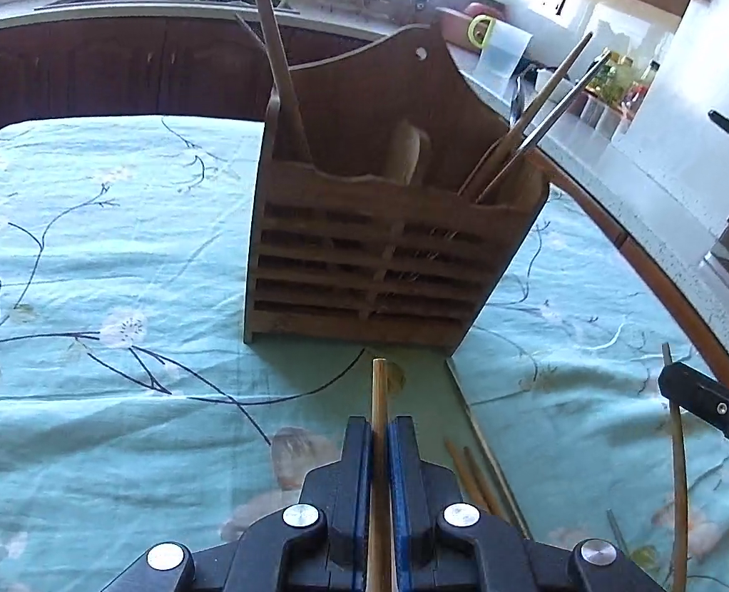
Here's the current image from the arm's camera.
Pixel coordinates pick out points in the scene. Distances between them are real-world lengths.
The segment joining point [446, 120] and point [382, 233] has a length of 8 cm.
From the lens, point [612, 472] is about 25 cm away.
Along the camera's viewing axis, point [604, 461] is 25 cm out.
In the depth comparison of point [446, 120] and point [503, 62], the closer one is point [446, 120].
